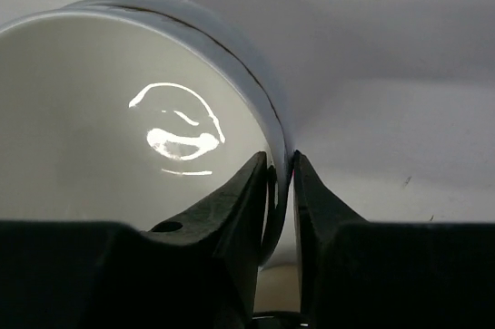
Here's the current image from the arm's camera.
Query: How much left-right adjustment before the fingers are lined up with the white bowl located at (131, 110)?
A) 0.072 metres right B) 0.072 metres left
Result: B
Query: Estimate how far from the lens the white bowl is.
A) 0.376 metres B) 0.171 metres C) 0.253 metres
Result: B
